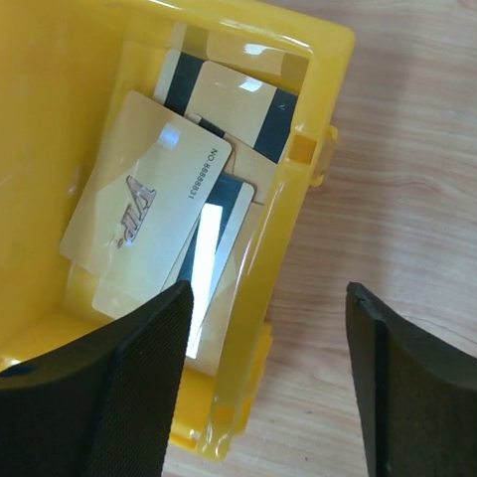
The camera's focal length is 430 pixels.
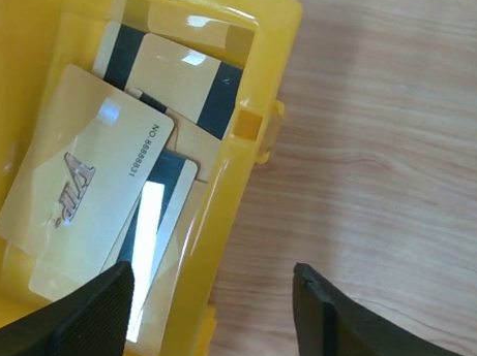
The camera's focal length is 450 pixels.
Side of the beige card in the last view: left.
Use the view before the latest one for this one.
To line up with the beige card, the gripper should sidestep left.
